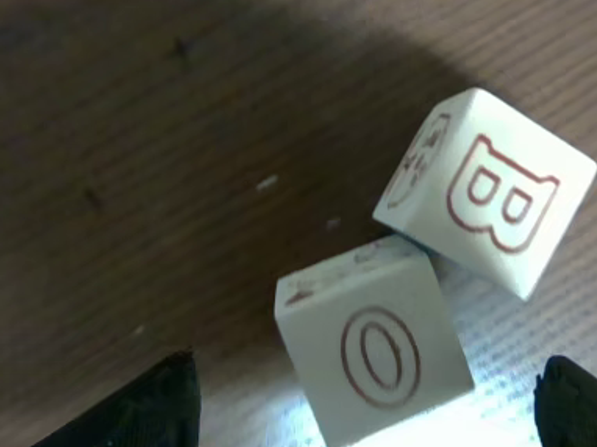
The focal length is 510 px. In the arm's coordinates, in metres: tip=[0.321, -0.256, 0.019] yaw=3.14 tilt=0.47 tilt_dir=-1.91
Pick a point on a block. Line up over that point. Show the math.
Block: at (371, 341)
Going straight down, the gripper lands at: (364, 382)
Error right in the image ≈ 0.001 m
Error up in the image ≈ 0.008 m
Image right, in the arm's axes = (cos(yaw), sin(yaw)) = (cos(3.14), sin(3.14)) = (-1.000, 0.002)
Image up, in the arm's axes = (-sin(yaw), cos(yaw)) = (-0.002, -1.000)
Move = error right × image right + error up × image up = 0.001 × (-1.000, 0.002) + 0.008 × (-0.002, -1.000) = (-0.001, -0.008) m
New position = tip + move = (0.321, -0.256) + (-0.001, -0.008) = (0.320, -0.264) m
Length of the move = √((-0.001)² + (-0.008)²) = 0.008 m
Already lined up (within 0.02 m)? 0.008 < 0.02, so yes
